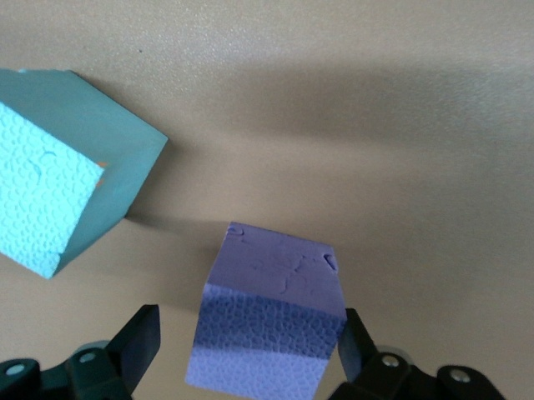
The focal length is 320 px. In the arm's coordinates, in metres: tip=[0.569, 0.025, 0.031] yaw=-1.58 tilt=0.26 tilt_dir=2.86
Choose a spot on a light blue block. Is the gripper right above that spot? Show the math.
Light blue block: pixel (57, 192)
Going straight down, the gripper lands at: (249, 325)
Gap right in the picture: about -0.063 m
Gap up in the picture: about 0.079 m
Picture right, in the arm's axes = (cos(yaw), sin(yaw)) = (cos(-1.58), sin(-1.58)) = (-0.009, -1.000)
Picture up, in the arm's axes = (-sin(yaw), cos(yaw)) = (1.000, -0.009)
Move = gap right * picture right + gap up * picture up = -0.063 * (-0.009, -1.000) + 0.079 * (1.000, -0.009) = (0.080, 0.062) m
New position = tip + move = (0.569, 0.025) + (0.080, 0.062) = (0.649, 0.087) m
Distance to move = sqrt(0.080^2 + 0.062^2) = 0.101 m
Lined up (within 0.02 m)? 0.101 >= 0.02, so no
